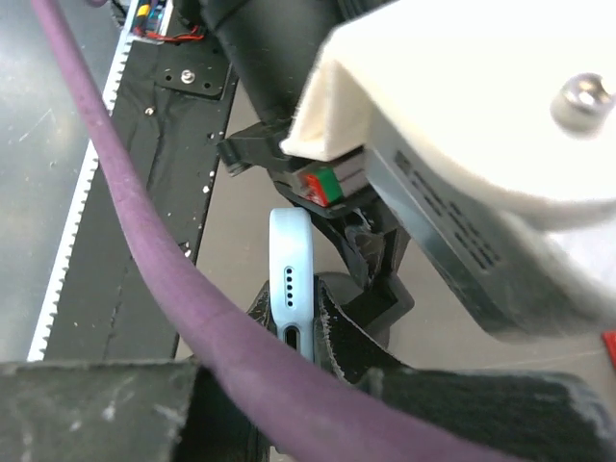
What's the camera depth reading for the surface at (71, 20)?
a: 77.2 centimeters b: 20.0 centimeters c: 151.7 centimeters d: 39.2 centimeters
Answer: d: 39.2 centimeters
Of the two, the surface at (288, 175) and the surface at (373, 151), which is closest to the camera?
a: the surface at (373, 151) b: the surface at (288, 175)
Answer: a: the surface at (373, 151)
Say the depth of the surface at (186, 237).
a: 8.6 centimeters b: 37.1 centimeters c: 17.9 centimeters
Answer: b: 37.1 centimeters
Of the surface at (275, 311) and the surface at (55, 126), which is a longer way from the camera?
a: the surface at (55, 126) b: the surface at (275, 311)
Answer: a: the surface at (55, 126)
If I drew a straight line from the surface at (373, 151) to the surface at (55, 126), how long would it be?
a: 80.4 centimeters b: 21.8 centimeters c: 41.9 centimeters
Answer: c: 41.9 centimeters
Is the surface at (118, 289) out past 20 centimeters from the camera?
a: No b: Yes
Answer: b: Yes
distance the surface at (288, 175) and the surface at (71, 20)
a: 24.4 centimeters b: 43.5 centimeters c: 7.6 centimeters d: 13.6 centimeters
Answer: b: 43.5 centimeters
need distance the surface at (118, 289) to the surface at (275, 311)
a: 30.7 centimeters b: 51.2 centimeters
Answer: a: 30.7 centimeters
